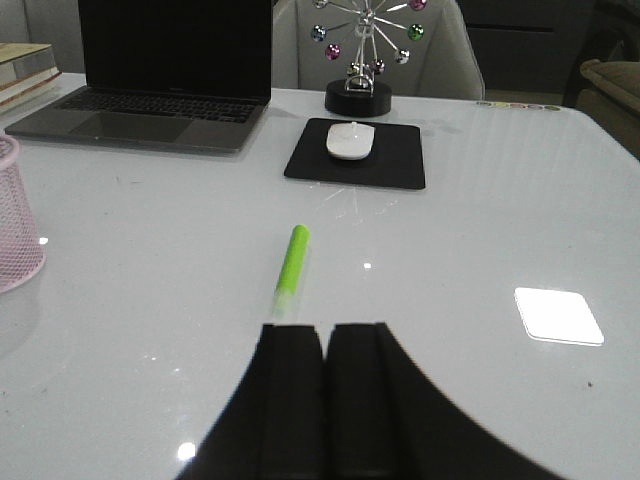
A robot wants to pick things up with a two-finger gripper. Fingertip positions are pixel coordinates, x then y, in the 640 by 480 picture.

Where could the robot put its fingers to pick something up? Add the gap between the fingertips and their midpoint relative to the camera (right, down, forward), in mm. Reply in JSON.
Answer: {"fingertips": [[273, 258], [315, 263]], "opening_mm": 37, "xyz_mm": [-19, 28, 425]}

